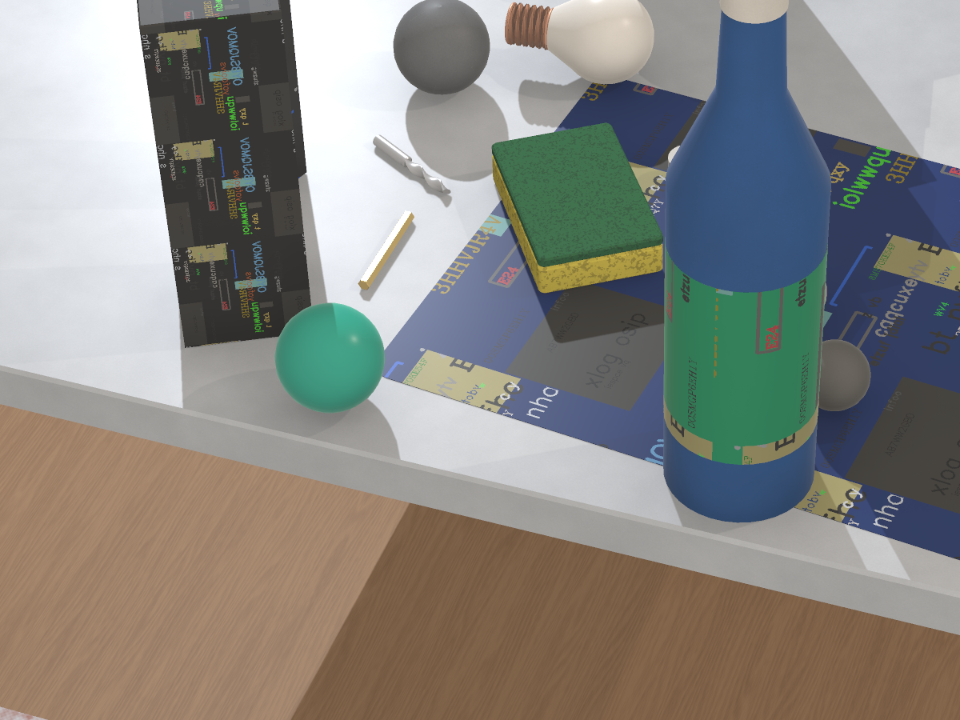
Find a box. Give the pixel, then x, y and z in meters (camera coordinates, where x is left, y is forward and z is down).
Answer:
(226, 165), at (0.128, 1.440, -0.099)

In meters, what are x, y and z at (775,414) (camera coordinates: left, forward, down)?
(-0.141, 1.359, 0.026)

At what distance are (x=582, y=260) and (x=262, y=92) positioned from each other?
21.6 cm

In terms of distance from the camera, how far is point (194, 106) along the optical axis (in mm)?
1413

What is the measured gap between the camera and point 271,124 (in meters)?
1.427

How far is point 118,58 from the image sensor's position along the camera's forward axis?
1716mm

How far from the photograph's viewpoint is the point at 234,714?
242.4 cm

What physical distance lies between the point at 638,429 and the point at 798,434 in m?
0.107

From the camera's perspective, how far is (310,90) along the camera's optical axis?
168.5 centimetres

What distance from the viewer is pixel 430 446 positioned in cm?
145.5

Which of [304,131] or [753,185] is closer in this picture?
[753,185]

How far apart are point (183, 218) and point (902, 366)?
0.382 meters

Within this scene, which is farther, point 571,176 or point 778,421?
point 571,176

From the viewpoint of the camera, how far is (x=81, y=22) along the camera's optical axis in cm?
174.5

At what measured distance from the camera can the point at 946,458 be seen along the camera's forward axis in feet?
4.704

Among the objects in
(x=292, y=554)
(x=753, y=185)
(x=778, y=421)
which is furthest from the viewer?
(x=292, y=554)

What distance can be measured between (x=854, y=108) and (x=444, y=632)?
951 mm

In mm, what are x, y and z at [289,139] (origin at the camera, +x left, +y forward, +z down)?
(96, 1435, -111)
